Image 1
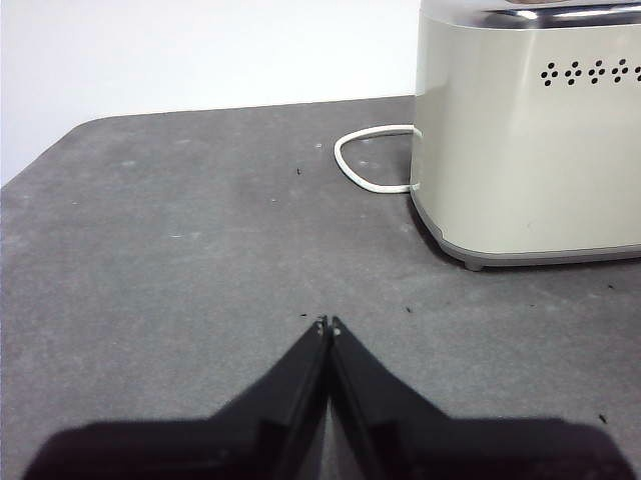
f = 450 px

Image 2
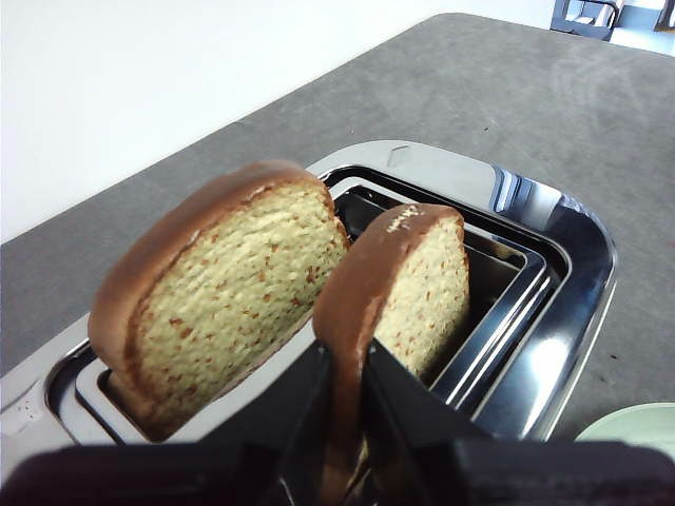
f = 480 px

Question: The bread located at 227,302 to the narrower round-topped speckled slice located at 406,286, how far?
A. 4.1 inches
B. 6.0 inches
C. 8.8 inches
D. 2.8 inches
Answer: D

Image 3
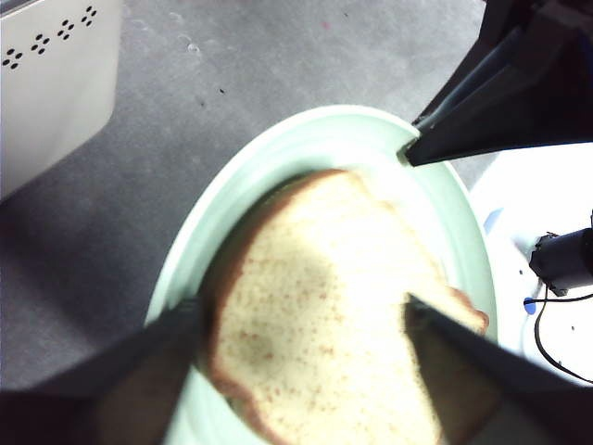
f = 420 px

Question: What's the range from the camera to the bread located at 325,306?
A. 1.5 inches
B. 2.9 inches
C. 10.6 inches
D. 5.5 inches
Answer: D

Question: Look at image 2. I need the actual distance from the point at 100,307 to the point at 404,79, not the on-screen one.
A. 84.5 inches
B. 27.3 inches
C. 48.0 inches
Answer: B

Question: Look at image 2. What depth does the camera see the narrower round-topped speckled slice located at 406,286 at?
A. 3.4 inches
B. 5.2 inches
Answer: B

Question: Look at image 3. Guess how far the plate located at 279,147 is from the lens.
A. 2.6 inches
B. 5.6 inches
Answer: B

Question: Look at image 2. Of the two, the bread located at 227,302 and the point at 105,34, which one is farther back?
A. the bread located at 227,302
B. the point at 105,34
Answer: B

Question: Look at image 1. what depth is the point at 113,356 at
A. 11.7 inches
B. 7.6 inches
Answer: A

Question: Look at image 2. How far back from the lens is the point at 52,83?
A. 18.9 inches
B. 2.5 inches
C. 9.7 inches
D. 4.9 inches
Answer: A

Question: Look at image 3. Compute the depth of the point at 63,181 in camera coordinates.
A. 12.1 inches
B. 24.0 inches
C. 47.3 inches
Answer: A

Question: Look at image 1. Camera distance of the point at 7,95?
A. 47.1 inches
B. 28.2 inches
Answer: B

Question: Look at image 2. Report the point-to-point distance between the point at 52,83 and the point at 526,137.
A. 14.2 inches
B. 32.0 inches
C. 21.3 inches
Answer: C

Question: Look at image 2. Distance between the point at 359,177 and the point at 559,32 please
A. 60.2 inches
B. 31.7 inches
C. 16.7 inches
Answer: B

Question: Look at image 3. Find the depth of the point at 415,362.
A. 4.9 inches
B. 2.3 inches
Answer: A

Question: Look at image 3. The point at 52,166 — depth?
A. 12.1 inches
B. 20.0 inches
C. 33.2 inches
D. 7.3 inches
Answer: A

